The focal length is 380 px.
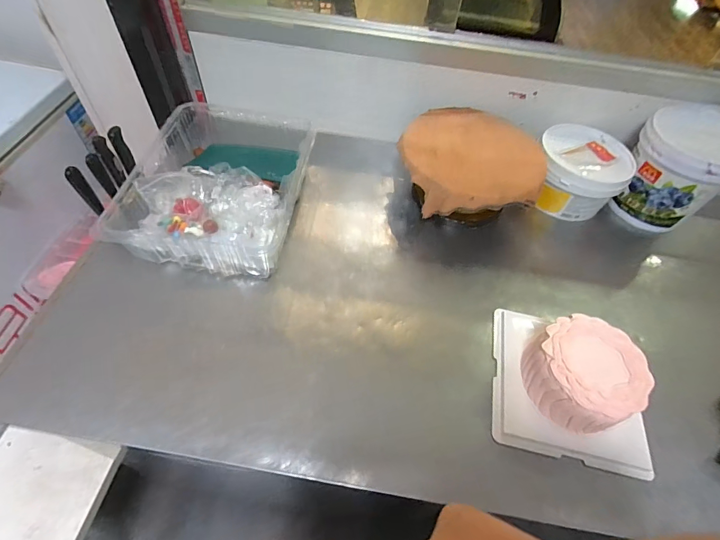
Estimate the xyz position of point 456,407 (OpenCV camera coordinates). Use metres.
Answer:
(0.153, 0.219, 0.602)

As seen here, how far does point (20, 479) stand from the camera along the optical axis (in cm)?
84.6

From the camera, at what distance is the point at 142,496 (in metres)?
1.070

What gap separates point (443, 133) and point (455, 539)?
0.749 m

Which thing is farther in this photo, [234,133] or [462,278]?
[234,133]

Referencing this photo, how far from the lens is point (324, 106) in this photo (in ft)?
3.069

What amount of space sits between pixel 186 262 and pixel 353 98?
0.543 m

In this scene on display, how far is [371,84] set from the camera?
2.862 ft

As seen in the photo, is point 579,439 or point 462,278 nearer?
point 579,439

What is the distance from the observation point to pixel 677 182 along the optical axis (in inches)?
29.29

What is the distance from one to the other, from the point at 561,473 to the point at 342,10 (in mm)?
2542

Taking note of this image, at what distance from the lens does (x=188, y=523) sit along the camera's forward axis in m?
1.063

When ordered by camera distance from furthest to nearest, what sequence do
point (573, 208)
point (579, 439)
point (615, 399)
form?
point (573, 208) → point (579, 439) → point (615, 399)

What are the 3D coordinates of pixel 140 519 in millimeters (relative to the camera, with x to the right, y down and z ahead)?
(-614, 695, 1054)

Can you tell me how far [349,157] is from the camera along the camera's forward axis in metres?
0.986

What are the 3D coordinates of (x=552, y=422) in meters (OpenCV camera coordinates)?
(0.291, 0.230, 0.571)

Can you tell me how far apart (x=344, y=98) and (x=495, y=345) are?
2.164ft

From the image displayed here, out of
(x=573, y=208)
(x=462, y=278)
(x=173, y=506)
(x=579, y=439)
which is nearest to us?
(x=579, y=439)

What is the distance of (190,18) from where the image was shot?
818 mm

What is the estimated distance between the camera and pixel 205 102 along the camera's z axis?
953mm

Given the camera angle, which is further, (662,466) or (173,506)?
(173,506)

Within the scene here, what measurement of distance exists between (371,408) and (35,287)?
89.1cm

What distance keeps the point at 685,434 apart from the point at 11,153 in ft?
4.607
